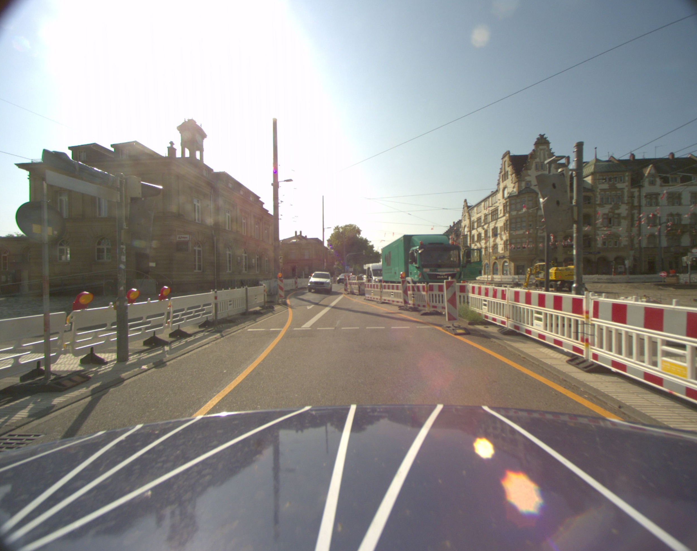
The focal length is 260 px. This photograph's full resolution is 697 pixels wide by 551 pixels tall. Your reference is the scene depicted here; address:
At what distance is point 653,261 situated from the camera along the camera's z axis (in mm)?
42513

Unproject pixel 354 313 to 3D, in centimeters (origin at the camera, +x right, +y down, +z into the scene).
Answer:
(27, 162, 1079)

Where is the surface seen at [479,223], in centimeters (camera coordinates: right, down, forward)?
(3177, -1259, 6156)

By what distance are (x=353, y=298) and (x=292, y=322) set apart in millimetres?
8869

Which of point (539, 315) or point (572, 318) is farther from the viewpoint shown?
point (539, 315)

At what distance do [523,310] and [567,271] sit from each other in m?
27.2

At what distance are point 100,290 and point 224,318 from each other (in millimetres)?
19053

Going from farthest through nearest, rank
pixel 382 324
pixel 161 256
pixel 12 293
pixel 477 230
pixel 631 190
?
pixel 477 230
pixel 631 190
pixel 12 293
pixel 161 256
pixel 382 324

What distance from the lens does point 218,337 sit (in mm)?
7216

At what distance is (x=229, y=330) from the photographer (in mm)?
8056

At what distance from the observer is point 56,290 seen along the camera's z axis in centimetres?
1913

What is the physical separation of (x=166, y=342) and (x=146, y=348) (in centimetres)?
97

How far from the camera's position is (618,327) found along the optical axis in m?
3.15

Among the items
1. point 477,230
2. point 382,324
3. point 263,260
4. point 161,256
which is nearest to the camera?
point 382,324

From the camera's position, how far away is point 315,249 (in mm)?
67799

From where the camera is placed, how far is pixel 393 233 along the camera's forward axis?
25.1 metres

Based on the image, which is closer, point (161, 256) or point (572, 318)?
point (572, 318)

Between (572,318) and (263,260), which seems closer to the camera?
(572,318)

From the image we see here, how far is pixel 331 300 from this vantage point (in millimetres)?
16860

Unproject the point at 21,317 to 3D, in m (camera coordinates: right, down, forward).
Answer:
(-13.72, 1.76, 11.02)

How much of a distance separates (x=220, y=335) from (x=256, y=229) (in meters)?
28.3

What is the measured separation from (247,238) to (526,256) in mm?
44778

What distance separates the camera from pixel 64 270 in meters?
20.9
